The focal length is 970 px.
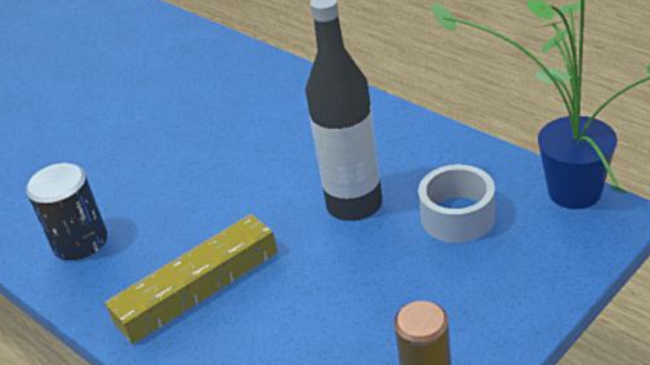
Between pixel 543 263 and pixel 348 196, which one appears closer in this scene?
pixel 543 263

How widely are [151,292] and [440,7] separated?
1.603ft

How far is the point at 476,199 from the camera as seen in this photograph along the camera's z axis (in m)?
1.25

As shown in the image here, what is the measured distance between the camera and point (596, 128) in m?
1.19

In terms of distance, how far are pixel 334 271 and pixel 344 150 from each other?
149 millimetres

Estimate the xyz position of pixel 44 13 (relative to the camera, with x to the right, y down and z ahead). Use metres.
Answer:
(-0.512, -0.309, 1.793)

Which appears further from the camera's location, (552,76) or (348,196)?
(348,196)

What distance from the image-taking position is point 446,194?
125.2 centimetres

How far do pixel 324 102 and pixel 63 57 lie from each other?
2.299 ft

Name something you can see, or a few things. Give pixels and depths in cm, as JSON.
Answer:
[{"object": "bottle", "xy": [342, 121], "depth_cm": 114.7}, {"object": "can", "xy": [67, 212], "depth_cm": 120.7}, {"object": "box", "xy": [191, 277], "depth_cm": 115.4}]

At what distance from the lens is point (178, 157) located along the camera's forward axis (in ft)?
4.60

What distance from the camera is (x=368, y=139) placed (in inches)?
46.56

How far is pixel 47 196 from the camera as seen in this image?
47.03 inches

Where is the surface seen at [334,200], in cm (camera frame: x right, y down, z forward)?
(1.3, 2.3, 123.6)

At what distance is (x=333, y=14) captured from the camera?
1.08m

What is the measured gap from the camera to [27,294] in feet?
4.03

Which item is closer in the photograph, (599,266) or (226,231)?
(599,266)

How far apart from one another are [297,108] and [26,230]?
424 millimetres
